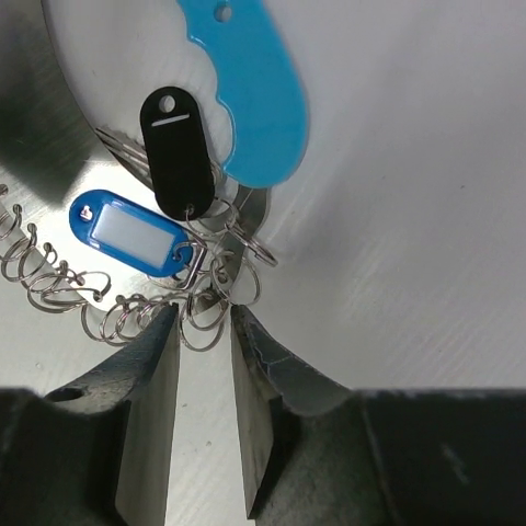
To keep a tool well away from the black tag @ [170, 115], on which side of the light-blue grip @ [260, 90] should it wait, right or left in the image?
right
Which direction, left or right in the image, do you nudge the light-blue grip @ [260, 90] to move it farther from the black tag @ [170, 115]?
right
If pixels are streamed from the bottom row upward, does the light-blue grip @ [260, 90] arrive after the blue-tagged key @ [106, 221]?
yes
